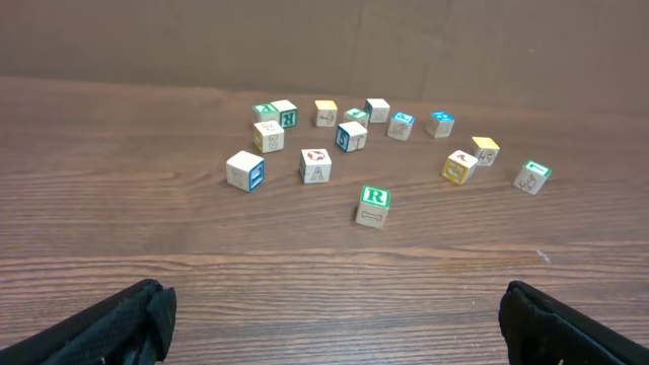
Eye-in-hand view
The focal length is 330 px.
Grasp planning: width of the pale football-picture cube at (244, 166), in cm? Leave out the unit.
4.1
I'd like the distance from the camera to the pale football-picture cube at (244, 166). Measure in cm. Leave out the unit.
35.4
